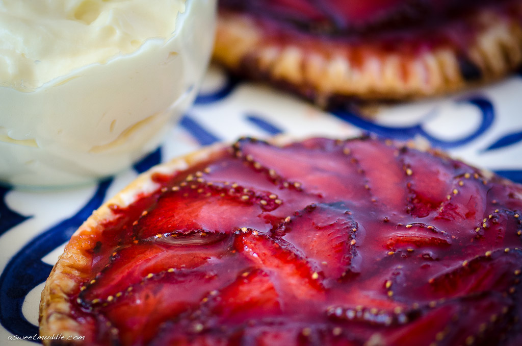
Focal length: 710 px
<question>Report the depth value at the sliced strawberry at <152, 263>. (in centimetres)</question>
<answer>14.3</answer>
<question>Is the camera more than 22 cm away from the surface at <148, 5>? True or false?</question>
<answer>False.</answer>
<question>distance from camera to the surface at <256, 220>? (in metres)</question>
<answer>0.151</answer>
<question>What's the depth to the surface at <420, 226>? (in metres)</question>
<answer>0.147</answer>
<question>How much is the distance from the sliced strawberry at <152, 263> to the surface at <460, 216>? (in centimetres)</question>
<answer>6.5</answer>
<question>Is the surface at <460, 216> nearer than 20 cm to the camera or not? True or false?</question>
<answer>True.</answer>
